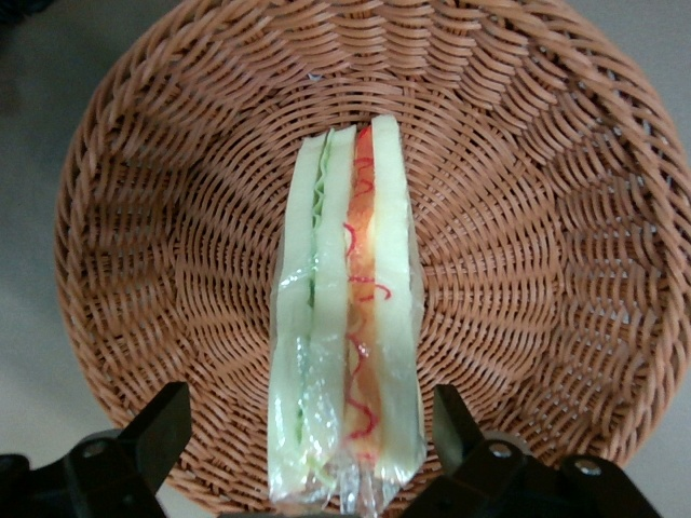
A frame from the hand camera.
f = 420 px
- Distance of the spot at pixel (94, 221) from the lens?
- around 200 millimeters
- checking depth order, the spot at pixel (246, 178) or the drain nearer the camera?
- not in frame
